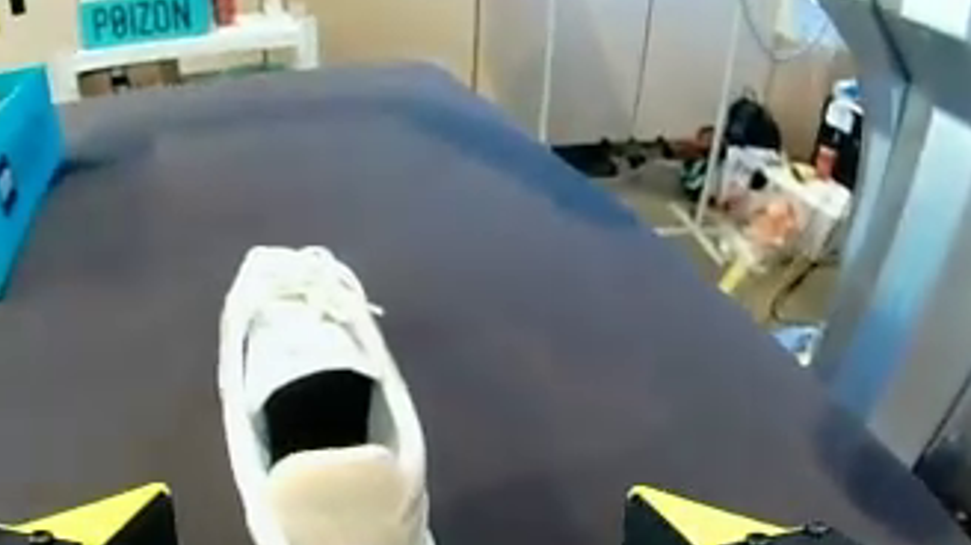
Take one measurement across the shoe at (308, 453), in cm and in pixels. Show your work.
Actual size ≈ 8.7 cm
Edge pixels: (232, 468), (421, 433)
Size in the image = √((421 - 232)² + (468 - 433)²) = 192 px
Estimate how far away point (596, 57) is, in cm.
248.8
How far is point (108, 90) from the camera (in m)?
1.736
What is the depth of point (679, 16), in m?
2.427
